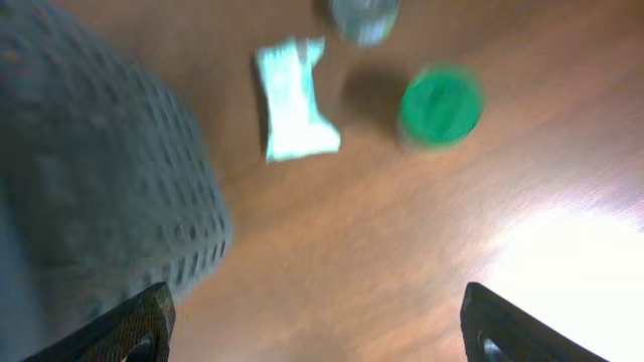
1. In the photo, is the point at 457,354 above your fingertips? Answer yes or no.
no
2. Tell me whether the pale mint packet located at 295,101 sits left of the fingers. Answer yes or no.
yes
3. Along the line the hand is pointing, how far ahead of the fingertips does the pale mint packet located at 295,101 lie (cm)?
27.9
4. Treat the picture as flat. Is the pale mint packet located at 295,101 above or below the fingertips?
above
